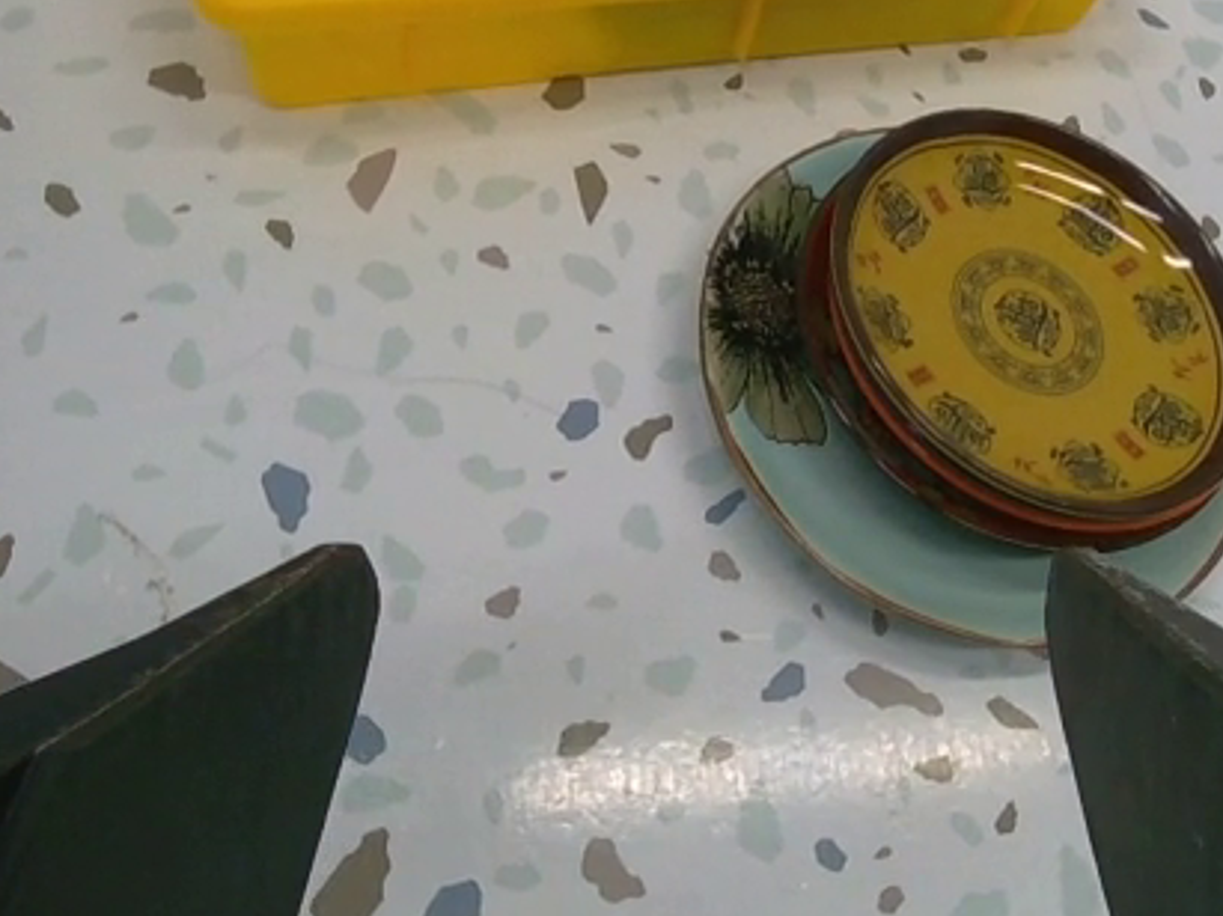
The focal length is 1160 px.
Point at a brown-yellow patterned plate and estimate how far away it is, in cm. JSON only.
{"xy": [1045, 322], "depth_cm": 37.9}
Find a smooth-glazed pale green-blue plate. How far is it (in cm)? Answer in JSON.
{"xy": [903, 554], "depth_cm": 35.3}
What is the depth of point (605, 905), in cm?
30.3
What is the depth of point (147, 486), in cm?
32.4
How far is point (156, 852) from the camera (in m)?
0.095
